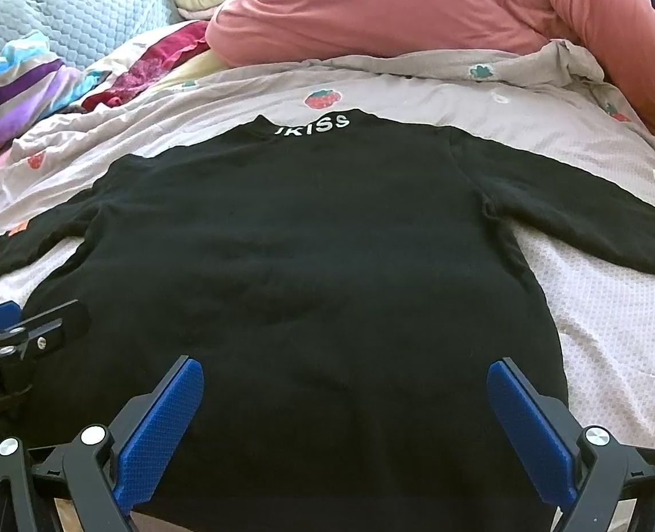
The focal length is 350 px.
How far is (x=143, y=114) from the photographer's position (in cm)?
54.6

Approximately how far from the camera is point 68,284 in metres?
0.255

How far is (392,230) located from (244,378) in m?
0.158

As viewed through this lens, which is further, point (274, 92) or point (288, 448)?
point (274, 92)

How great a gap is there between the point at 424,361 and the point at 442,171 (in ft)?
0.659

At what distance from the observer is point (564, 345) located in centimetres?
18.4

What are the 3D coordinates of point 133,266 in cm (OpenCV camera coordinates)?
(-17.0, 0.1, 27.4)

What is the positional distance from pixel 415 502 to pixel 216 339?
6.13 inches

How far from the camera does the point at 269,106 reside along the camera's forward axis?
0.514m

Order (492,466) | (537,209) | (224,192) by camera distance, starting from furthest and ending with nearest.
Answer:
1. (224,192)
2. (537,209)
3. (492,466)

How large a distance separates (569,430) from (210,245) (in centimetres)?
27.8

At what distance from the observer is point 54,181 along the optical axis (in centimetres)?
45.9

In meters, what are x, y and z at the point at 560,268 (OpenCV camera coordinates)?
(0.173, 0.002, 0.221)

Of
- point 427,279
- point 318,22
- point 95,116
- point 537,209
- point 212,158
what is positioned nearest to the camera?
point 427,279

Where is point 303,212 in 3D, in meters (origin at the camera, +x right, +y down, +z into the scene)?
(-0.022, -0.047, 0.306)

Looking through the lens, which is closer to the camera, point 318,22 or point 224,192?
point 224,192

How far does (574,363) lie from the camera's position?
17.3cm

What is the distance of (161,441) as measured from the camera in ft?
0.261

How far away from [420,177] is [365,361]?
197 mm

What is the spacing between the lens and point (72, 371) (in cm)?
20.3

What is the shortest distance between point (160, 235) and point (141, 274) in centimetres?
5.2

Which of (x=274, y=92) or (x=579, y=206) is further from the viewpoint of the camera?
(x=274, y=92)

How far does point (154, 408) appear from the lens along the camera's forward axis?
8.2 centimetres
